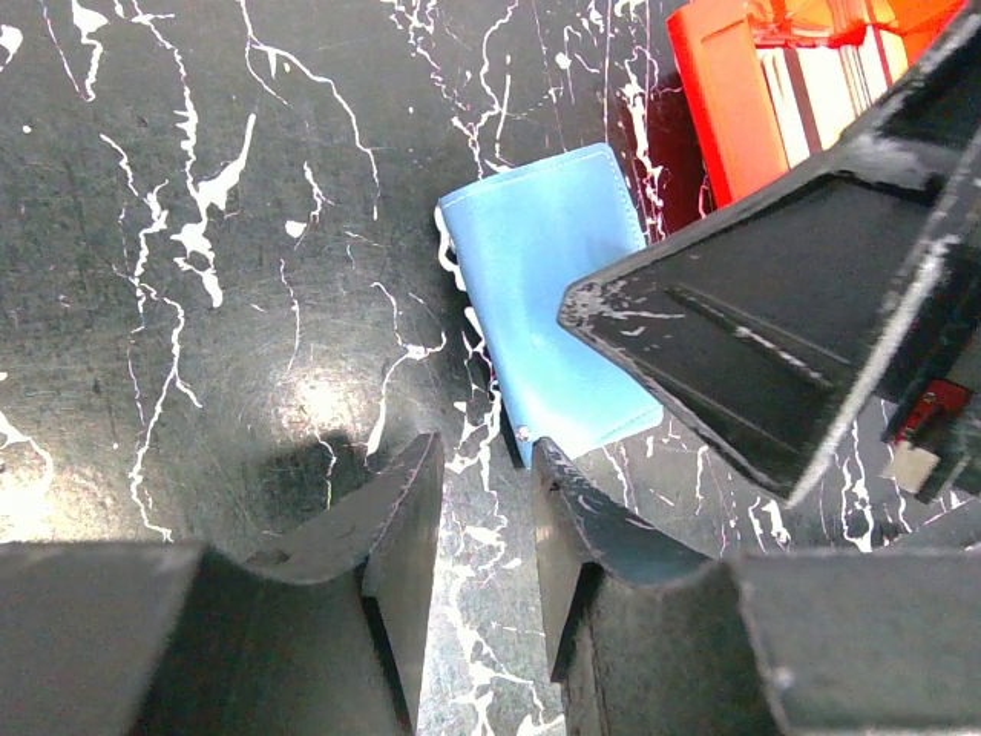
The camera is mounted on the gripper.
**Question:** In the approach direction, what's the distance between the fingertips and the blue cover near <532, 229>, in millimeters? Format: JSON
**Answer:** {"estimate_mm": 96}

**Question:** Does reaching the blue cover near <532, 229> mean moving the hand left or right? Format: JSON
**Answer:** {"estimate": "right"}

